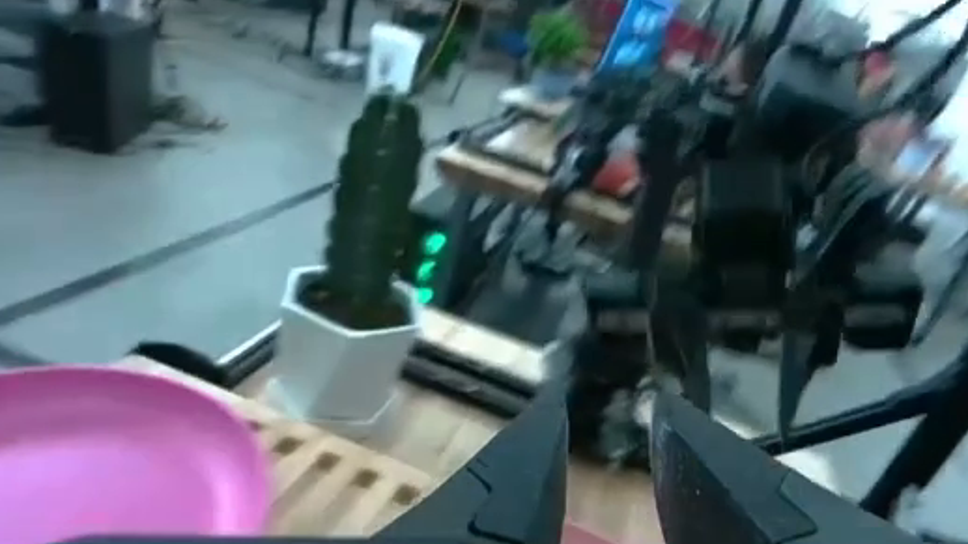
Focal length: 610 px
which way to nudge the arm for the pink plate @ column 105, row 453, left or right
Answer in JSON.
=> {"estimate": "left"}
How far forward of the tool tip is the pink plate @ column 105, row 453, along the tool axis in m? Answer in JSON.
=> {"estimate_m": 0.174}
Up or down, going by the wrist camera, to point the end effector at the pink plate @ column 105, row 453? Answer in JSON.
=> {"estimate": "down"}
